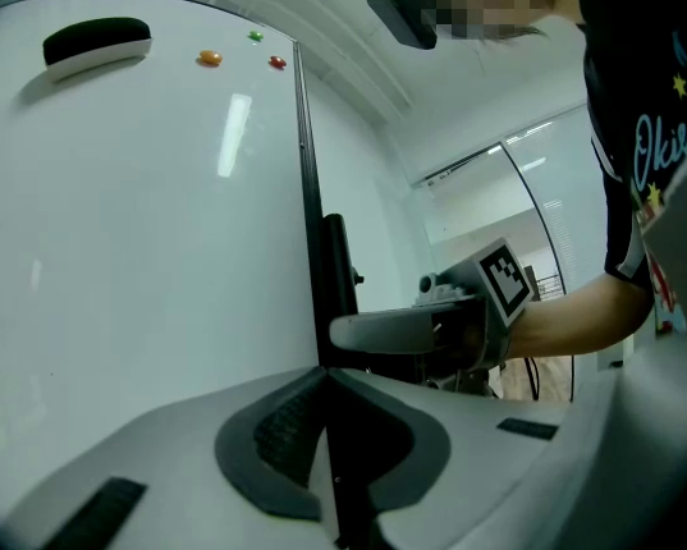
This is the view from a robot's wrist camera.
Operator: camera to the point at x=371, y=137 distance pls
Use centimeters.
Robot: Looks like 189.0 centimeters.
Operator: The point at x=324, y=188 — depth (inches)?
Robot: I'd say 36.9 inches.
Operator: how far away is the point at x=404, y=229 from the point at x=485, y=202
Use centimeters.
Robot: ~94.9 centimeters
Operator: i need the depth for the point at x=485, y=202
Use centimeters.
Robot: 166.9 centimeters.
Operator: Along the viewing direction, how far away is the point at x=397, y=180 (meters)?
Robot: Somewhere near 1.954 meters.
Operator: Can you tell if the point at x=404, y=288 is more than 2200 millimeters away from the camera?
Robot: no
